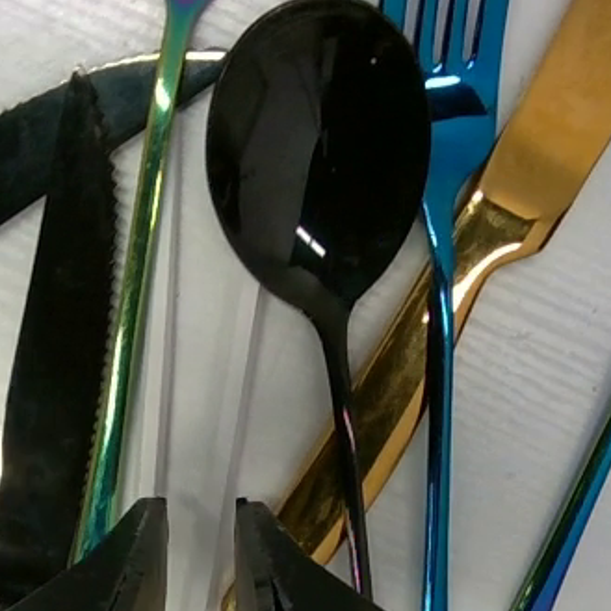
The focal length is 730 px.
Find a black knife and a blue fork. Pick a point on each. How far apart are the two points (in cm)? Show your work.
Black knife: at (45, 444), depth ~ 15.4 cm
Blue fork: at (461, 82), depth ~ 13.0 cm
Offset across the image ~ 10.3 cm
Depth offset = 15.4 - 13.0 = 2.4 cm
Straight-line distance = sqrt(offset across the image**2 + depth offset**2) = sqrt(10.3**2 + 2.4**2) = 10.6 cm
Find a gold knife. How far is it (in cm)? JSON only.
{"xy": [569, 114], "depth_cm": 13.4}
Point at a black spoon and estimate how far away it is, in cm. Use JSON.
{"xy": [318, 151], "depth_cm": 12.3}
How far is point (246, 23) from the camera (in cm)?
13.2
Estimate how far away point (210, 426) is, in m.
0.156
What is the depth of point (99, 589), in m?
0.095
